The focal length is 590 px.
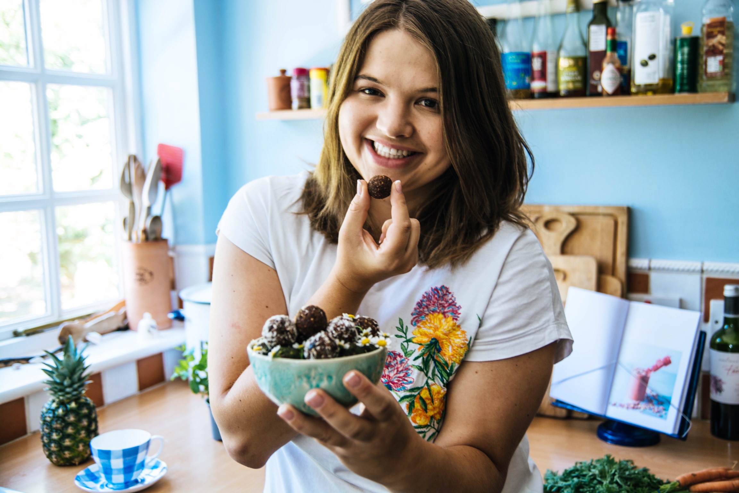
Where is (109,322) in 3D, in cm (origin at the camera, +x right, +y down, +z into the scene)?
(-82, 24, 186)

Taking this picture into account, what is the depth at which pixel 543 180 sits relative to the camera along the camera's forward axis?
5.29 feet

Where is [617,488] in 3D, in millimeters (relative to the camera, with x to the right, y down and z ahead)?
(463, 453, 1096)

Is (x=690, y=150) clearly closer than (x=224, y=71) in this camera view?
Yes

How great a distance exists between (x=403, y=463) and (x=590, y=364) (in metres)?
1.01

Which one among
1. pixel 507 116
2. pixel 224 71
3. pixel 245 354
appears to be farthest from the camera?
pixel 224 71

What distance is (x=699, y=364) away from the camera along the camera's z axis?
136cm

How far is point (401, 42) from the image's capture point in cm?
80

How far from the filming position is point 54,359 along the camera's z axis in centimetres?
131

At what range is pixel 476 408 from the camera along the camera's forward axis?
2.55 ft

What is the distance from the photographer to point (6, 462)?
1346mm

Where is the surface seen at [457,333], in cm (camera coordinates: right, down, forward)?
(12, 12, 82)

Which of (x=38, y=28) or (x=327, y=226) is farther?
(x=38, y=28)

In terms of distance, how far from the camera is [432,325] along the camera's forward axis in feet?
2.75

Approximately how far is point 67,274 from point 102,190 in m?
0.30

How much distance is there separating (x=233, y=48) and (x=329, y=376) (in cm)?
179

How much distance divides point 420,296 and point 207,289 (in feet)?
3.50

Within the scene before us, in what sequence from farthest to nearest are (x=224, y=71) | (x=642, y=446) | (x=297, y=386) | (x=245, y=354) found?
(x=224, y=71) → (x=642, y=446) → (x=245, y=354) → (x=297, y=386)

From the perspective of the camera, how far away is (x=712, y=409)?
1406mm

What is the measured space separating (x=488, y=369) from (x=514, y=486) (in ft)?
0.64

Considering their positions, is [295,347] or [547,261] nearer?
[295,347]

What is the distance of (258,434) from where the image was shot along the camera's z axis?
71 centimetres

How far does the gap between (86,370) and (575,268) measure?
1328 millimetres
